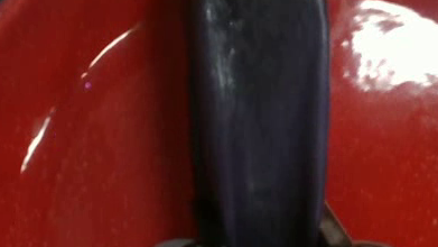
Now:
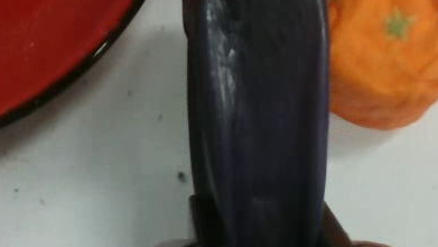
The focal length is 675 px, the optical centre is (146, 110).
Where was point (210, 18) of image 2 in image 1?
moved
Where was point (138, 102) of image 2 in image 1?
out of view
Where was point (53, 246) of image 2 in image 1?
out of view
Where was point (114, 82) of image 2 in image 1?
out of view
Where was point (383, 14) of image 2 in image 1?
out of view
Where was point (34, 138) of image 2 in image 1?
out of view
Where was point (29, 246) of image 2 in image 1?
out of view
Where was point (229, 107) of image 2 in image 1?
moved
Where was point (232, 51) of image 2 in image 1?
moved
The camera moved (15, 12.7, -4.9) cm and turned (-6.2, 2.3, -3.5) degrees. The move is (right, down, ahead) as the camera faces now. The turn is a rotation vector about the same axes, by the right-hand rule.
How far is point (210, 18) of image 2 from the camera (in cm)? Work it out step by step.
Match in image 1: it moved, so can't triangulate
Depth by eye: about 14.8 cm
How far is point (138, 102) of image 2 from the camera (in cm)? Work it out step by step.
Match in image 1: out of view, so can't triangulate
Depth by eye: about 26.5 cm
